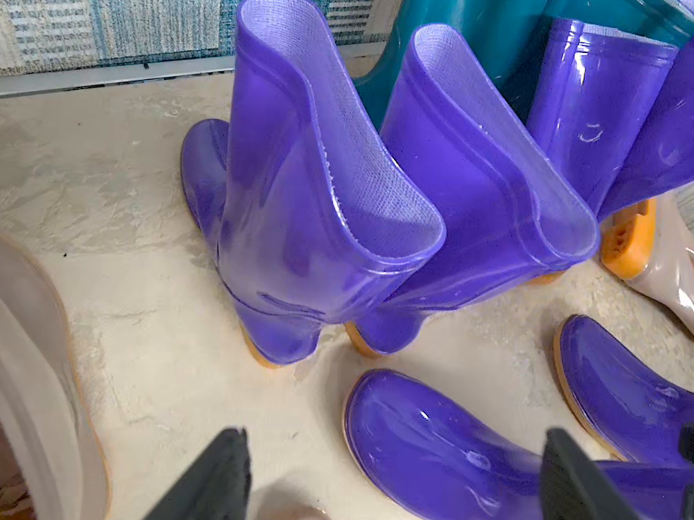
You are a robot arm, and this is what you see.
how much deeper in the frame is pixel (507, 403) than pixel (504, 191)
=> Something like 23.2 cm.
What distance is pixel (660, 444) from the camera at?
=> Looks like 44.0 cm.
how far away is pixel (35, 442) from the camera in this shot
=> The depth is 14.6 cm.
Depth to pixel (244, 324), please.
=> Estimated at 41.7 cm.
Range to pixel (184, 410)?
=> The depth is 41.2 cm.
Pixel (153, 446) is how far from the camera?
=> Pixel (153, 446) sits about 39.8 cm away.
